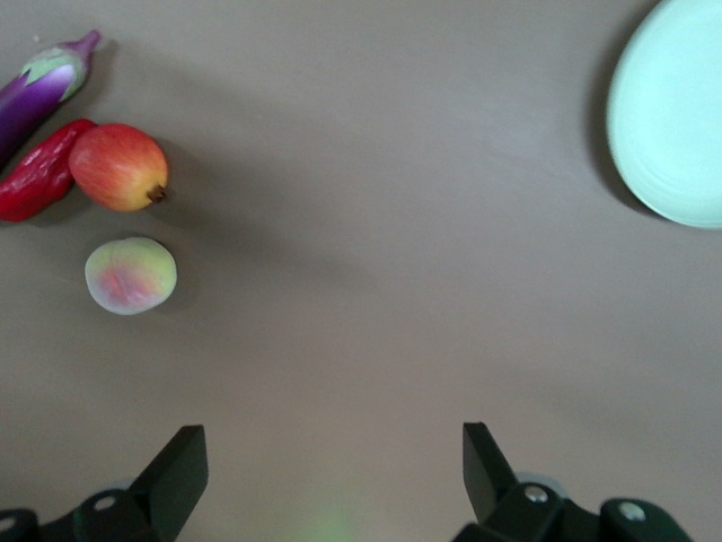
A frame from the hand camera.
Moving the green plate at 666,93 toward the eggplant at 56,72: is that a move to the left or to the right in this view? left
Would the fingertips stop short of the eggplant at 56,72 with the gripper advancing 48 cm? Yes or no? no
